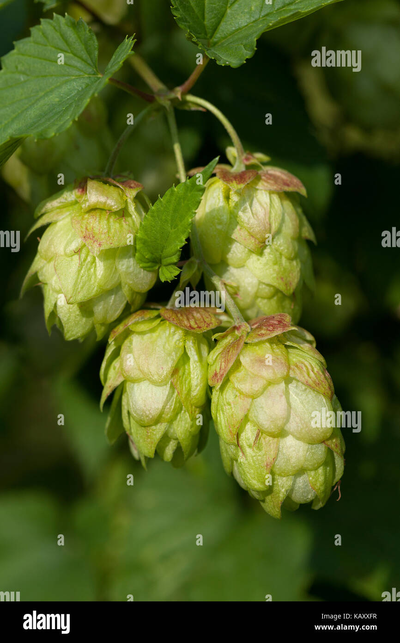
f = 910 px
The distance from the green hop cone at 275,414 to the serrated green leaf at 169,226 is 4.0 cm.
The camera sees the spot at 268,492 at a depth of 17.1 cm.
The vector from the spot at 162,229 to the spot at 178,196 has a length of 0.7 cm.
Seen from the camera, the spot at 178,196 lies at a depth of 16.6 cm.
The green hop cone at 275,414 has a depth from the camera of 16.6 cm.
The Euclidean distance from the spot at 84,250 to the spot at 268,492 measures 5.8 cm.
